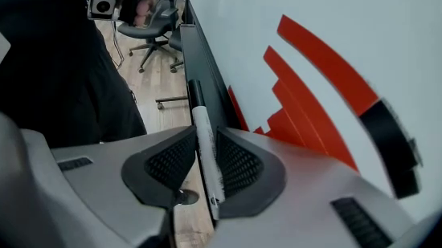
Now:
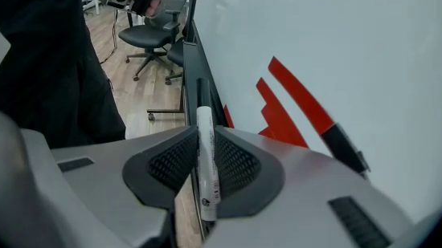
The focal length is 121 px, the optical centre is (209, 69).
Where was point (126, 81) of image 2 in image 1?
[132, 74]
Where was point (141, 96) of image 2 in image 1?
[149, 87]
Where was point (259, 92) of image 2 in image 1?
[268, 65]
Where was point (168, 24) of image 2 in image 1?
[166, 11]
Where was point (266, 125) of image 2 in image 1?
[279, 106]
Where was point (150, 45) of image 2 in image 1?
[151, 35]
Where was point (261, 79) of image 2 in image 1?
[270, 47]
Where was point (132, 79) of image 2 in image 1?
[137, 72]
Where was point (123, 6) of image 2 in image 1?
moved
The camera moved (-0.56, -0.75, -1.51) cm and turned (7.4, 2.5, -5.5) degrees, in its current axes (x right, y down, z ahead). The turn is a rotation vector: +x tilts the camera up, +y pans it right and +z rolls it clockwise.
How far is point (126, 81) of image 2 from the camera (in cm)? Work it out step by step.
In image 1: (132, 74)
Lens distortion: too large to triangulate
Depth by eye ≈ 116.2 cm
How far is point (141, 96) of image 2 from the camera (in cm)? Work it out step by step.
In image 1: (149, 87)
Lens distortion: too large to triangulate
Depth by eye ≈ 108.5 cm
